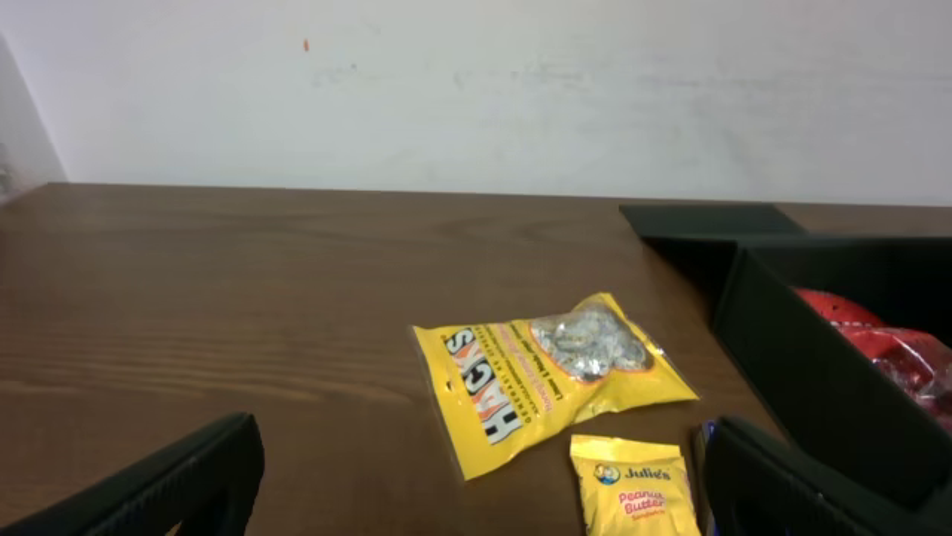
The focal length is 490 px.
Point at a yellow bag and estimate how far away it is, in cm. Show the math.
Pixel: (632, 474)
Edge pixels: (580, 485), (689, 485)
Apparent size = 689 - 580 = 109 px
Actual size ≈ 5.5 cm
Distance = focal length × actual size / apparent size = 490 × 5.5 / 109 = 24.7 cm
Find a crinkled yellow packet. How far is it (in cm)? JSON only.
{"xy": [527, 374], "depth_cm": 30.0}
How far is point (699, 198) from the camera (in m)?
0.637
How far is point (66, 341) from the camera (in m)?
0.362
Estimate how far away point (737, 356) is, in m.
0.360
